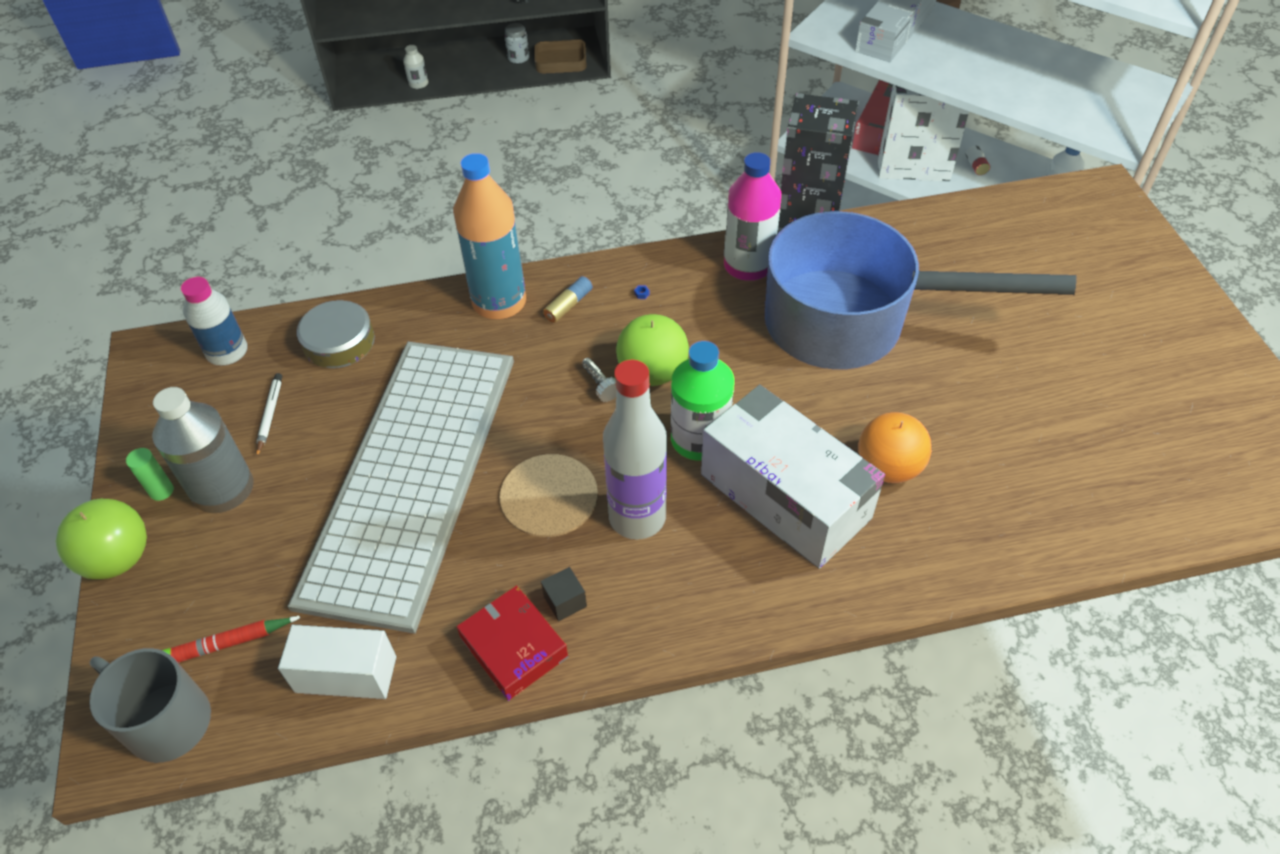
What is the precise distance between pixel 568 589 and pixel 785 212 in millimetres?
557

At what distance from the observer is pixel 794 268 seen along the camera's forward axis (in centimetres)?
128.8

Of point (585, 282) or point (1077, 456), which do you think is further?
point (585, 282)

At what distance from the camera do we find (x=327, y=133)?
2.803 metres

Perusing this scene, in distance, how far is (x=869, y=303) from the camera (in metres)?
1.270

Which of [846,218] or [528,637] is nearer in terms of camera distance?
[528,637]

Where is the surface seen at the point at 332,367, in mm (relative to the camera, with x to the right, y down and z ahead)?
(-362, -70, 1220)

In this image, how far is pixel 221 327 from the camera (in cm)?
119.2

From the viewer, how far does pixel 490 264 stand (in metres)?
1.199

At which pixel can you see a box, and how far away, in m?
(338, 661), 0.938 m

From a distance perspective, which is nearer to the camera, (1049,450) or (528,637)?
(528,637)

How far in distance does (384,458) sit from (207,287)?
0.285 metres

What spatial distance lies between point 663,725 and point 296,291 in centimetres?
135.8

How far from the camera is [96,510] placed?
1022 millimetres

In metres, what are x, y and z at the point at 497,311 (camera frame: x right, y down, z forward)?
(-0.173, -0.141, 1.261)

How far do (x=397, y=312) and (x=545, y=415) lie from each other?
9.98 inches

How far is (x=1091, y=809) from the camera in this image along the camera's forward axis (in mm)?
1678

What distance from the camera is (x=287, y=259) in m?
2.503
